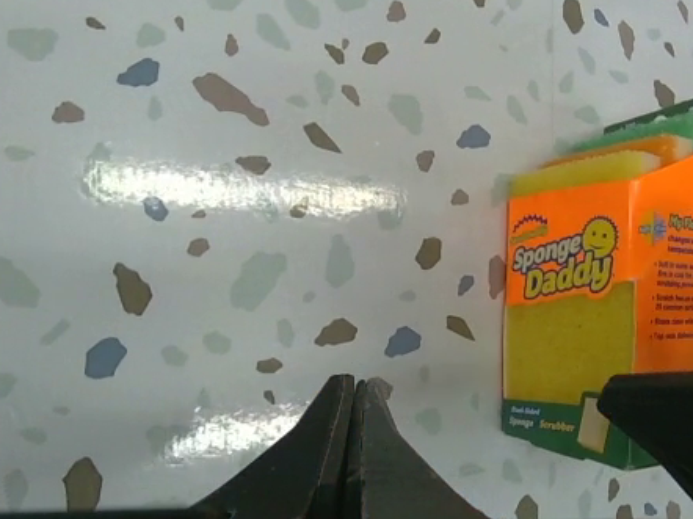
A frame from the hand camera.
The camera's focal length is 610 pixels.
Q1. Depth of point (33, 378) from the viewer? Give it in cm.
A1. approximately 21.0 centimetres

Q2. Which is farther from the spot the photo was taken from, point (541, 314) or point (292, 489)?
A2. point (541, 314)

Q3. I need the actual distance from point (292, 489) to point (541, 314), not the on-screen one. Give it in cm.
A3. approximately 20.7 centimetres

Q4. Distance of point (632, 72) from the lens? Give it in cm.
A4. approximately 33.5 centimetres

